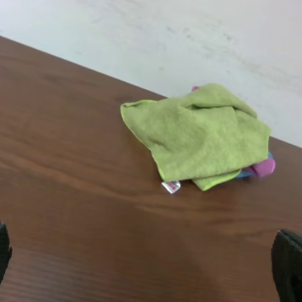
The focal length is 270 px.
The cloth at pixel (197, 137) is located 30.8cm from the end effector's fingertips.
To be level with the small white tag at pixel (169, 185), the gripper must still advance 26.2cm.
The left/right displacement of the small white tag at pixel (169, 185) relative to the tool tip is 4.1cm right.
